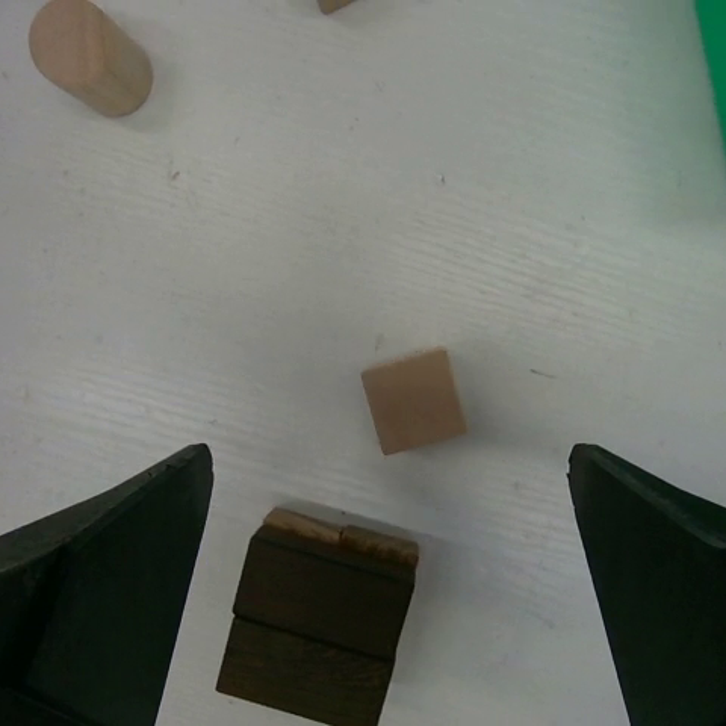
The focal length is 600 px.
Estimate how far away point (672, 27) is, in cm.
21.0
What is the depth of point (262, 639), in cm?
20.6
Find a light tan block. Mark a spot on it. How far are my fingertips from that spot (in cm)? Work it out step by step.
Where the fingertips would meet: pixel (393, 444), depth ≈ 14.9 cm
Light tan block: pixel (82, 52), depth ≈ 19.5 cm
Forward = object depth - fingertip depth = 19.5 - 14.9 = 4.6 cm
Right of the fingertips ≈ -10.4 cm
Down from the fingertips ≈ -12.4 cm
Straight-line distance = √(forward² + right² + down²) = √(4.6² + (-10.4)² + (-12.4)²) = 16.8 cm
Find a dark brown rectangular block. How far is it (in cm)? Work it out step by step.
Location: (285, 672)
Opposite edges: (225, 655), (382, 699)
Size in the image = √((382 - 225)² + (699 - 655)²) = 163 px
Physical size ≈ 5.7 cm
Distance from the camera = focal length × physical size / size in the image = 600 × 5.7 / 163 = 21.0 cm
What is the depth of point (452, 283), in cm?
22.3
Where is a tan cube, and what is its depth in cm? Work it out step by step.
Location: (412, 392)
Opposite edges: (403, 359), (426, 444)
Size in the image = √((426 - 403)² + (444 - 359)²) = 88 px
Physical size ≈ 2.9 cm
Distance from the camera = focal length × physical size / size in the image = 600 × 2.9 / 88 = 19.8 cm
